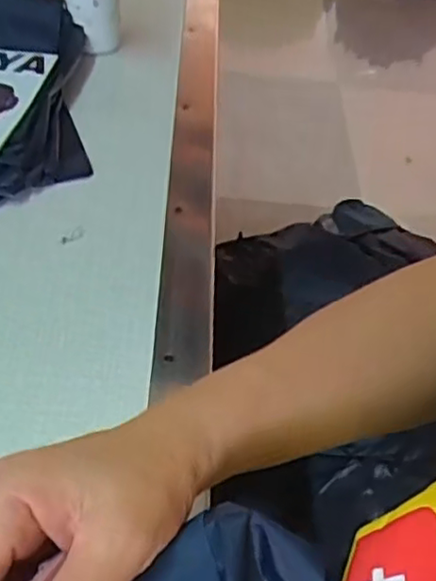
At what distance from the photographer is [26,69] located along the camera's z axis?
79.1cm

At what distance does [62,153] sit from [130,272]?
18.9cm

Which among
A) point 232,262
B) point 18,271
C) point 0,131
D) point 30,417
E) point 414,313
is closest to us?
point 414,313

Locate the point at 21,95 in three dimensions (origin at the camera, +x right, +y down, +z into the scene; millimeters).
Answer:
(-219, -213, 752)

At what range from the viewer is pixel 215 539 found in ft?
0.740

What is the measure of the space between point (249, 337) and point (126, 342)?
391 mm

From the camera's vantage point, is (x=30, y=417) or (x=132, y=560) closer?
(x=132, y=560)

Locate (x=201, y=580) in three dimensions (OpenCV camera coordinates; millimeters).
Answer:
(-6, 103, 222)

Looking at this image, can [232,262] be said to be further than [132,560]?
Yes

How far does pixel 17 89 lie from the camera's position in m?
0.761

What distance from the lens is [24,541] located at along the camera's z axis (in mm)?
203

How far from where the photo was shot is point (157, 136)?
2.416 ft

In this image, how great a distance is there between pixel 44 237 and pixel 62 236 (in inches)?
0.67

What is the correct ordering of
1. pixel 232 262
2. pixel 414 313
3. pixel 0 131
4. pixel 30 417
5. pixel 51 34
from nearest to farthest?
pixel 414 313 < pixel 30 417 < pixel 0 131 < pixel 51 34 < pixel 232 262

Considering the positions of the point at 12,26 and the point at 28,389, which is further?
the point at 12,26

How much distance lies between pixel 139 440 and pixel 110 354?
0.991 ft

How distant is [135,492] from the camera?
0.709 ft

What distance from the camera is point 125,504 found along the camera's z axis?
0.695 ft

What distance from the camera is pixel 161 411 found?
0.256 meters

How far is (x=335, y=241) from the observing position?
3.351 ft

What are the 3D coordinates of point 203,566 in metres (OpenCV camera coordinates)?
(-0.005, 0.099, 0.223)

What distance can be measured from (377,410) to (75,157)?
50.7cm

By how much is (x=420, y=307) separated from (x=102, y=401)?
27.2 cm
